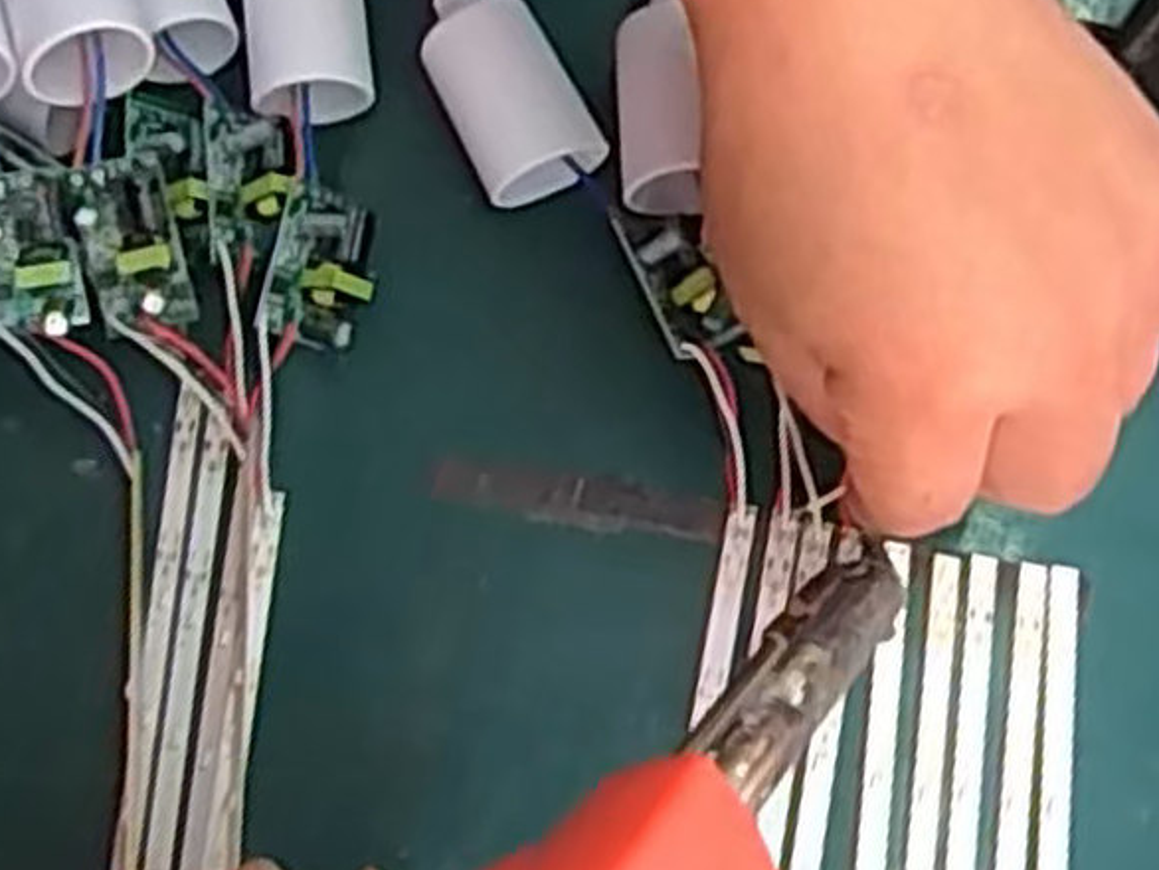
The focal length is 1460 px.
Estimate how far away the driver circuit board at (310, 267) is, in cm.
33.6
